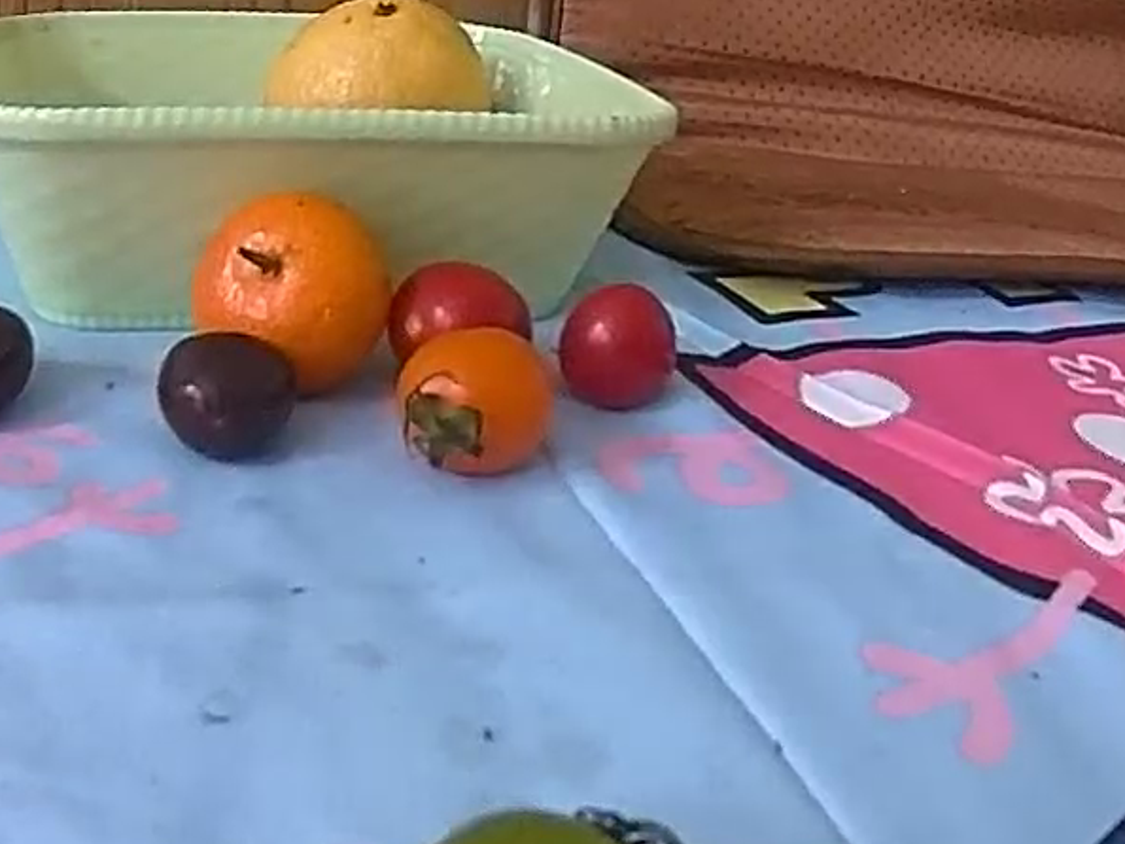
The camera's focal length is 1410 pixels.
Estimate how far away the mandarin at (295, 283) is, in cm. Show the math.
Physical size ≈ 4.0 cm
Opposite edges: (212, 236), (383, 332)
Size in pixels = √((383 − 212)² + (332 − 236)²) = 196 px
Depth = focal length × physical size ÷ size in pixels = 1410 × 4.0 ÷ 196 = 28.8 cm
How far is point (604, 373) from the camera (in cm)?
29.0
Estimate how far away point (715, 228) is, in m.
0.398
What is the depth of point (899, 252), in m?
0.382
